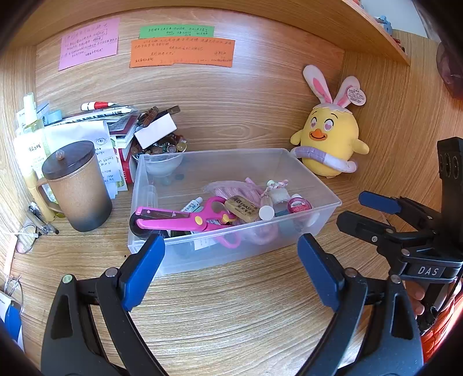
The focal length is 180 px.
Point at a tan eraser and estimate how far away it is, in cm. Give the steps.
Position in the image: (242, 207)
Opposite edges: (237, 217), (248, 200)
Size in the image = √((248 - 237)² + (217 - 200)²) = 20 px
Real size ≈ 2.5 cm
Depth = focal length × real size / size in the image = 180 × 2.5 / 20 = 22.5 cm
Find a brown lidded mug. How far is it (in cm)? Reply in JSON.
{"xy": [78, 185], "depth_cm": 16.2}
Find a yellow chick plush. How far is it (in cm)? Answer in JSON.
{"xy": [330, 139], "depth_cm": 33.4}
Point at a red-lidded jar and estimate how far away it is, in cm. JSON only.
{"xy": [299, 204], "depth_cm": 23.8}
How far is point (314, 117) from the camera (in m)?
0.368
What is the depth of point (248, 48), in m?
0.291
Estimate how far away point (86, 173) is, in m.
0.171
